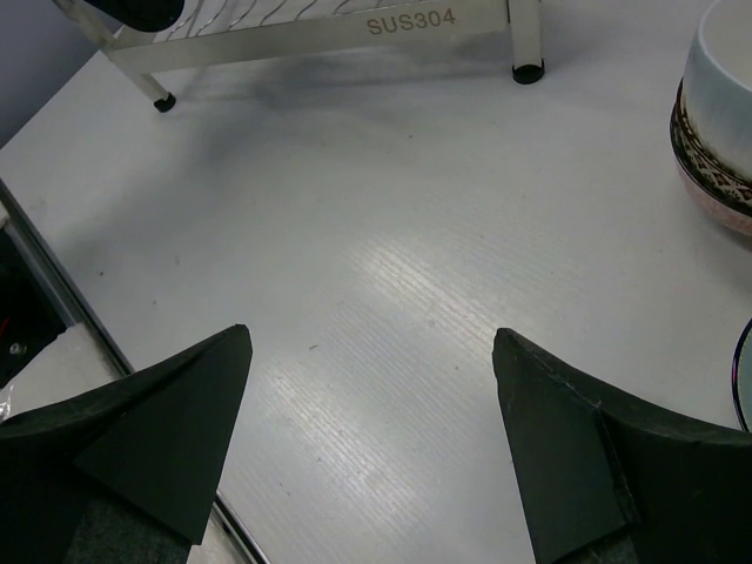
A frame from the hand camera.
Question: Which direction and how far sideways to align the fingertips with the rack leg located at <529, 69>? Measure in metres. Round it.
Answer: Right 0.11 m

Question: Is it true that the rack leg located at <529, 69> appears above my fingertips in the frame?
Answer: Yes

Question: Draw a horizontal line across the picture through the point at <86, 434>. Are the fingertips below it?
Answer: No

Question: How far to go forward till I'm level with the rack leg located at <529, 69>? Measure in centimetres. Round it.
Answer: Approx. 26 cm

